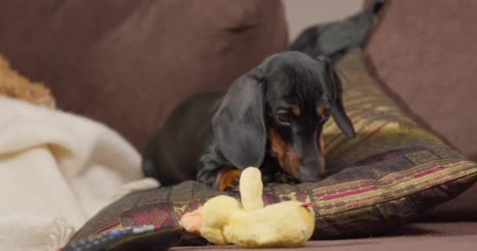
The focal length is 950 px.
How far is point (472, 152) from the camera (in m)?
1.50
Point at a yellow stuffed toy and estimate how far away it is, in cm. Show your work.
Position in the image: (251, 219)
Endpoints: (183, 216), (314, 220)
Apparent span = sqrt((314 - 183)^2 + (220 - 216)^2) = 131 px
Actual span ≈ 16.0 cm
Distance = focal length * actual span / apparent span = 950 * 16.0 / 131 = 116.0 cm
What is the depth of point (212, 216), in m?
1.19
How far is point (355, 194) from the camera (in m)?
1.26
